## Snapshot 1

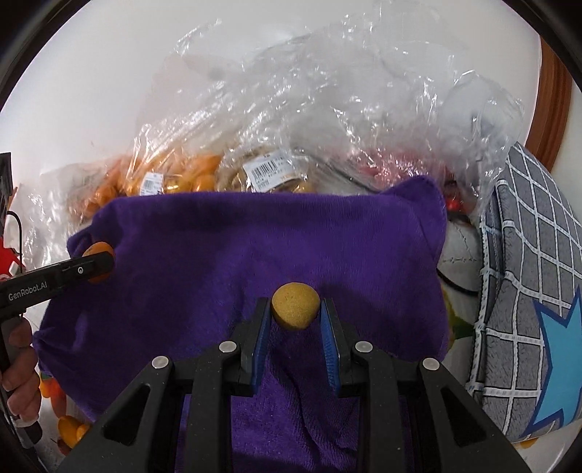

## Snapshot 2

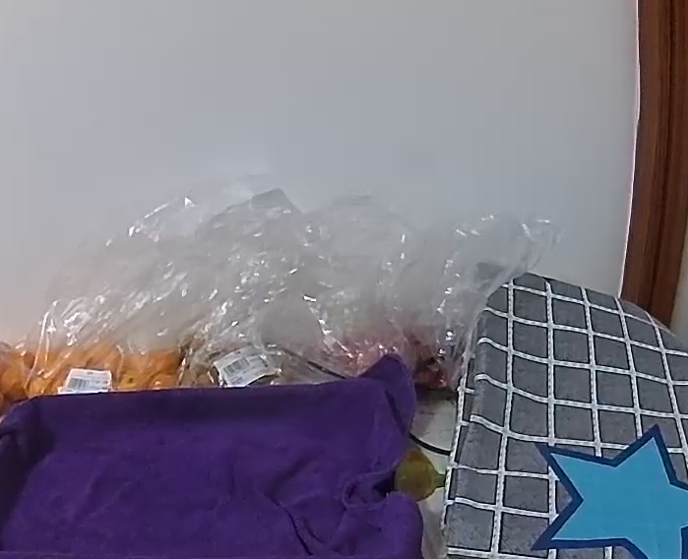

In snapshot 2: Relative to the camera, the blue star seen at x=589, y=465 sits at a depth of 42.5 centimeters.
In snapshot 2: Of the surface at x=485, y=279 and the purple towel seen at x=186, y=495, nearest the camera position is the purple towel seen at x=186, y=495.
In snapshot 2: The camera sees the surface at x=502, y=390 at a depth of 48.5 centimeters.
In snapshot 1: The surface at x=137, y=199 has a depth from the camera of 19.8 centimeters.
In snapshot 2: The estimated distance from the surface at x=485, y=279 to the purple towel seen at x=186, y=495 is 31.5 centimeters.
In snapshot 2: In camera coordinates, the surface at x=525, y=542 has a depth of 35.7 centimeters.
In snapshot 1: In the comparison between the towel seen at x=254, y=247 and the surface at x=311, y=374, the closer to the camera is the surface at x=311, y=374.
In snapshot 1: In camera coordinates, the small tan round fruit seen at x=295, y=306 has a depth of 11.1 centimeters.
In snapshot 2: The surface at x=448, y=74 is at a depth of 62.8 centimeters.
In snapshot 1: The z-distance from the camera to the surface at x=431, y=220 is 14.8 centimeters.
